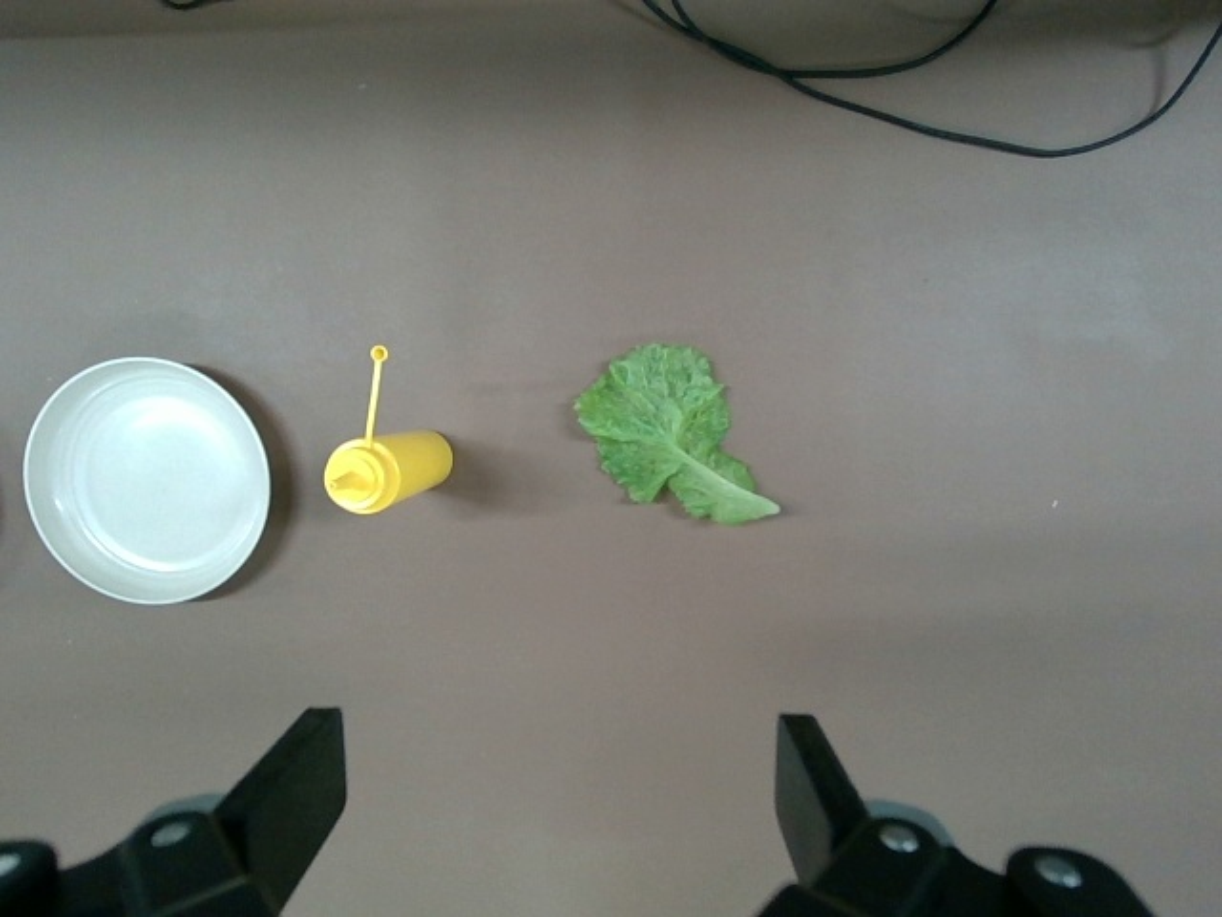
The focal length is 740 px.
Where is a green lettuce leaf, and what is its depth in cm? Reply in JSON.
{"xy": [655, 411], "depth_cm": 57.5}
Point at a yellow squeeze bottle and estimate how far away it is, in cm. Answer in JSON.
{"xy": [371, 472], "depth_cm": 44.9}
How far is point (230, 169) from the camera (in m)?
0.584
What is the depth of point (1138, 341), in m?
0.578
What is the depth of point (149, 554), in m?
0.605
